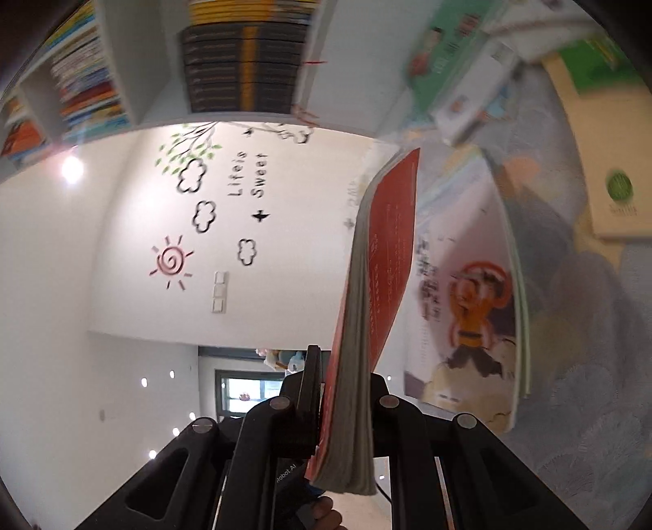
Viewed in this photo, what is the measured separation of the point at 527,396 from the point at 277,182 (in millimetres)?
1761

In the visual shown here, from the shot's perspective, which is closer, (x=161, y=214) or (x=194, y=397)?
(x=161, y=214)

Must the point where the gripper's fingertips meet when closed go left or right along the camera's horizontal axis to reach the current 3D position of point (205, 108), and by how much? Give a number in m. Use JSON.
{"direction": "left", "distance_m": 0.261}

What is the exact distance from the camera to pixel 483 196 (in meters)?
0.177

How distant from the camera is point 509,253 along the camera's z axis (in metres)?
0.152

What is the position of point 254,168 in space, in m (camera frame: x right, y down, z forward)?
(-0.541, -0.857, 1.595)

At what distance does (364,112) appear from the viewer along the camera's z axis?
1.349 feet

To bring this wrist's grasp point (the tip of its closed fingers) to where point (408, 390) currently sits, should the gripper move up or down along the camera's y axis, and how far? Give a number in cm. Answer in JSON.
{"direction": "down", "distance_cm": 7.7}

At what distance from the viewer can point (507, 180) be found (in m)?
0.152

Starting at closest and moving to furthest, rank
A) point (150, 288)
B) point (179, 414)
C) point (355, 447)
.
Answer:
point (355, 447), point (150, 288), point (179, 414)

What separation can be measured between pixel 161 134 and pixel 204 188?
805 millimetres

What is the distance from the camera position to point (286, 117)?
0.426 metres

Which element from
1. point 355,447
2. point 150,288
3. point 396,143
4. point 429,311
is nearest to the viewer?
point 355,447

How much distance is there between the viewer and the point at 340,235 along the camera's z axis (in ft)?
5.297

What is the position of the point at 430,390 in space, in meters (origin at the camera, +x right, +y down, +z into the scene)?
(0.097, 0.098, 0.216)

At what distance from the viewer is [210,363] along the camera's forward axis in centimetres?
384.6

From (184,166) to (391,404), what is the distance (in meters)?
2.009

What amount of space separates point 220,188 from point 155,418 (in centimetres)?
257.5

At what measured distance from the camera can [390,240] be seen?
0.420 ft

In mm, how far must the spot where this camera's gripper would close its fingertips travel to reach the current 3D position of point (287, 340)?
1360

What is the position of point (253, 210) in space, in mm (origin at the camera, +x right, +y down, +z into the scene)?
(-497, -510, 1536)

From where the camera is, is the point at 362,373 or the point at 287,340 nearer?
the point at 362,373

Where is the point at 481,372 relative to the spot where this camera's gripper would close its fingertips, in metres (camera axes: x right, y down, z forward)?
(0.120, 0.031, 0.038)

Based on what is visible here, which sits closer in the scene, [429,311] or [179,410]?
[429,311]

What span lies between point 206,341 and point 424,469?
59.47 inches

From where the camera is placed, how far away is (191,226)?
1419mm

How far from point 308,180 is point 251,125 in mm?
734
